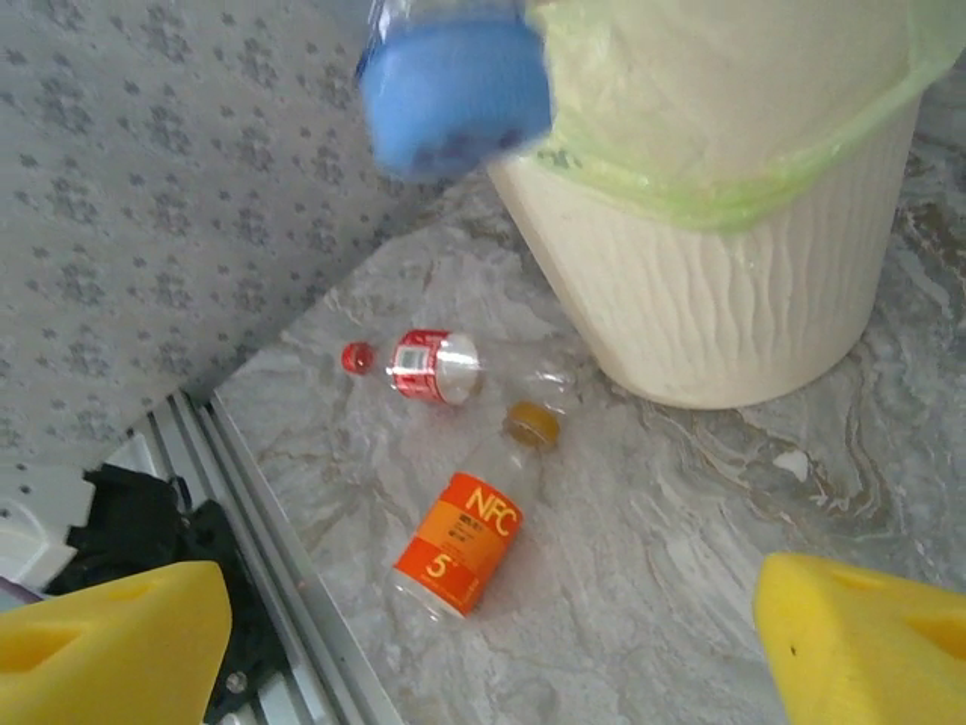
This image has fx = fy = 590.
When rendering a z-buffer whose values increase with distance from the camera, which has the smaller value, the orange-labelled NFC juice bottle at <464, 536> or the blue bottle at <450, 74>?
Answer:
the blue bottle
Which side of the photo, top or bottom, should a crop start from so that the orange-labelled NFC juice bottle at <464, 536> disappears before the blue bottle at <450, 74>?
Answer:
bottom
